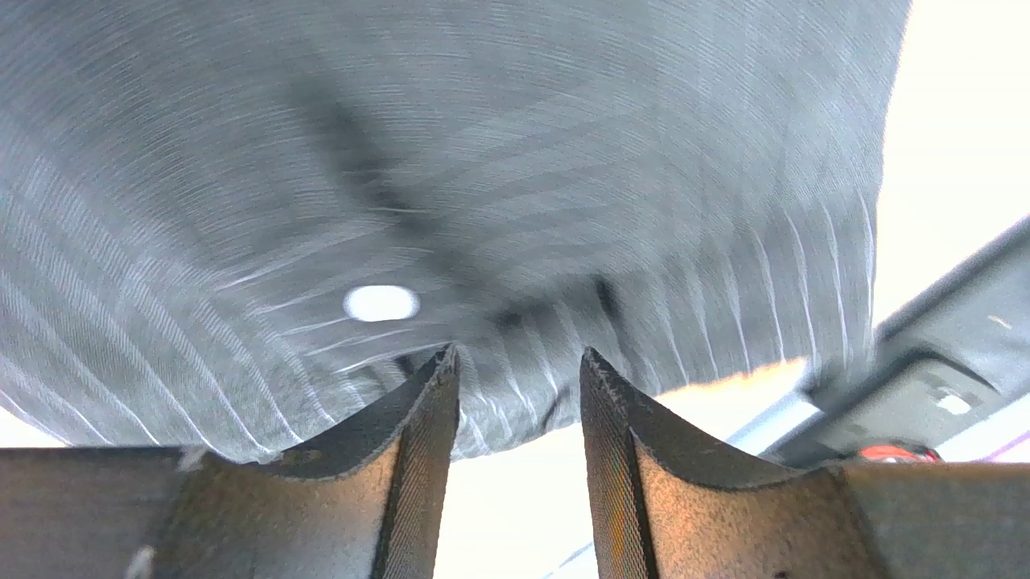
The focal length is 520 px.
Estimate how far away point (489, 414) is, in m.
0.216
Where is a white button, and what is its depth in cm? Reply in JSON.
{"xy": [373, 302], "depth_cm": 17.3}
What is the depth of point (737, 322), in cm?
21.1
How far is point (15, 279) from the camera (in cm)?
13.6
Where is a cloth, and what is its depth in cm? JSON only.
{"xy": [584, 166], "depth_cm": 15.7}
